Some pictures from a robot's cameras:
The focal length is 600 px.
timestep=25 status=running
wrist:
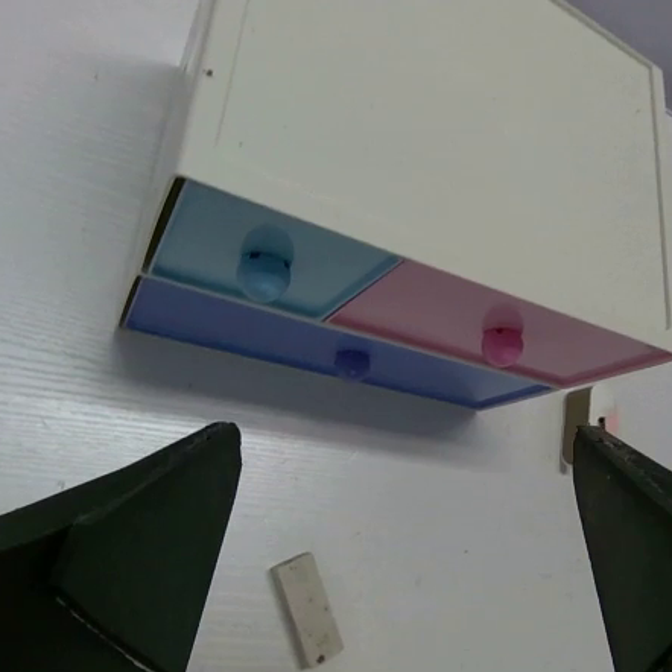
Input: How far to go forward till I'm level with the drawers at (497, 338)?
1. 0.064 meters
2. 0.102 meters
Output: 2
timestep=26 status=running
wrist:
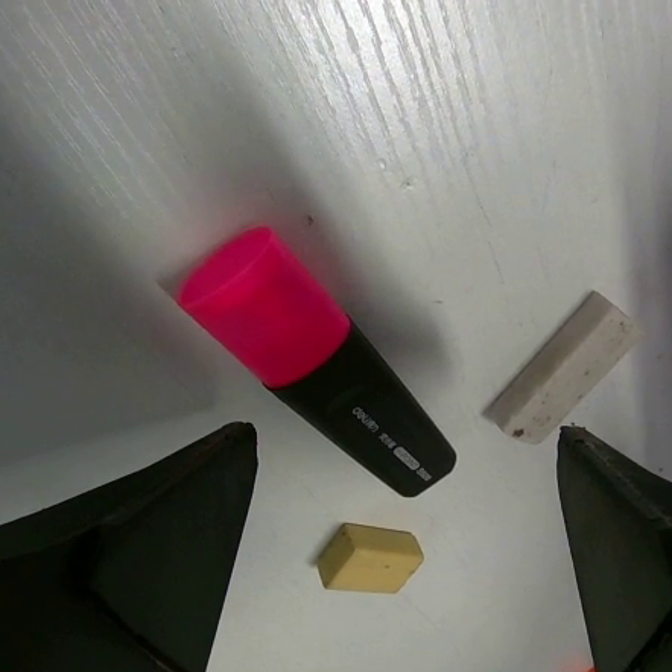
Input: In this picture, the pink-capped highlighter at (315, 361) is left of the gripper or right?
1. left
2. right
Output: 1
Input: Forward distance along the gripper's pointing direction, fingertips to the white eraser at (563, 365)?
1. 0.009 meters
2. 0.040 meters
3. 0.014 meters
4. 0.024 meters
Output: 2
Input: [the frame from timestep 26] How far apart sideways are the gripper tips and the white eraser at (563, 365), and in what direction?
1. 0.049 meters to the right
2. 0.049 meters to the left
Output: 1
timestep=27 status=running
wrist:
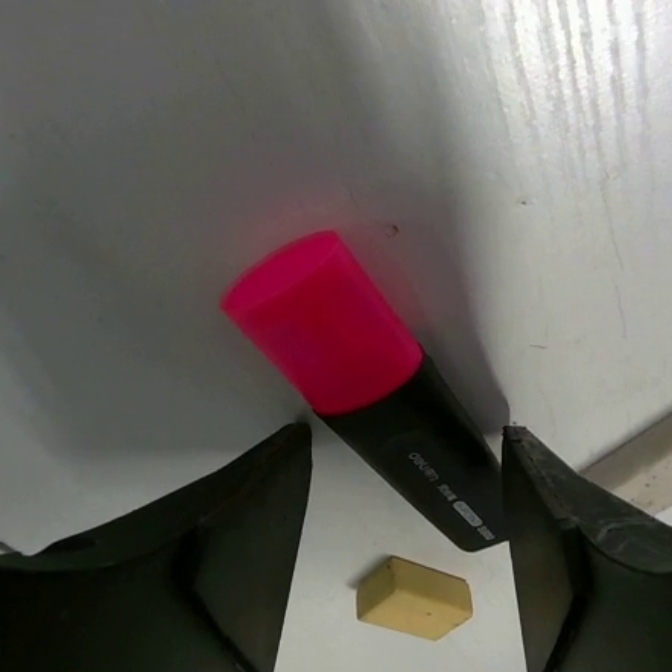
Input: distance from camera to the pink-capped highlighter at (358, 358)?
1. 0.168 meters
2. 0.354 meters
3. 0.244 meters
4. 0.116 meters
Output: 4
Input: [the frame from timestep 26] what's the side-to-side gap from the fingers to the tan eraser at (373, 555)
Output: 0.013 meters to the left.
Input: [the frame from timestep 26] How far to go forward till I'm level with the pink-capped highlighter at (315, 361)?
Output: 0.012 meters.
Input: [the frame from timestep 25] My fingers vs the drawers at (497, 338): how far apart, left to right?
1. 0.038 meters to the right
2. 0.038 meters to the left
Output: 1
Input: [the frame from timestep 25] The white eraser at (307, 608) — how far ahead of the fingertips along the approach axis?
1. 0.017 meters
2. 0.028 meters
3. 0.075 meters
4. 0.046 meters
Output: 1
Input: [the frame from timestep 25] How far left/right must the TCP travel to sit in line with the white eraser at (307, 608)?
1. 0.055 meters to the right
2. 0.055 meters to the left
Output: 2
